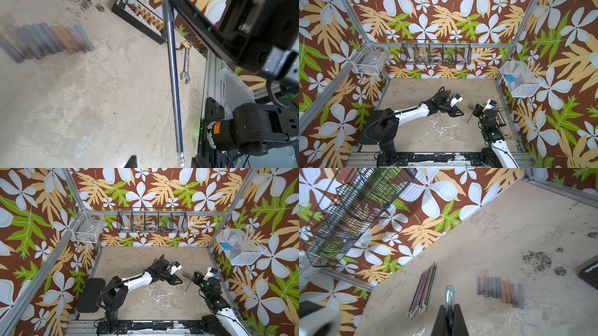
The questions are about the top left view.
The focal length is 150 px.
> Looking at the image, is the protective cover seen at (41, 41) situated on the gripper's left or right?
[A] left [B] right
[A] left
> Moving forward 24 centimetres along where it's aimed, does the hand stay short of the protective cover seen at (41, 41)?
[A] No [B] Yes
[A] No
